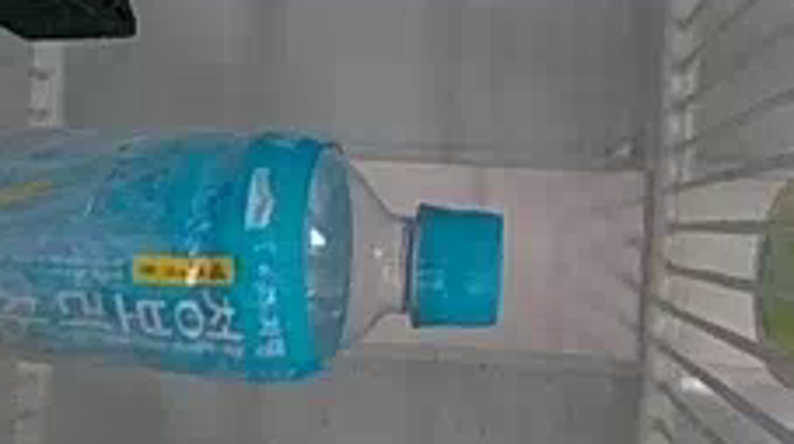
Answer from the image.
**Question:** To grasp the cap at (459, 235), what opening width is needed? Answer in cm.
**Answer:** about 2.2 centimeters

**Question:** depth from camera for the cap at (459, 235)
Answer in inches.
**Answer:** about 7.4 inches

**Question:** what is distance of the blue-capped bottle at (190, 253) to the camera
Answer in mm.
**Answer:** about 169 millimeters

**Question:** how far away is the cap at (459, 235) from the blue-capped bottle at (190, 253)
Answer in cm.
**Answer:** about 6.4 centimeters

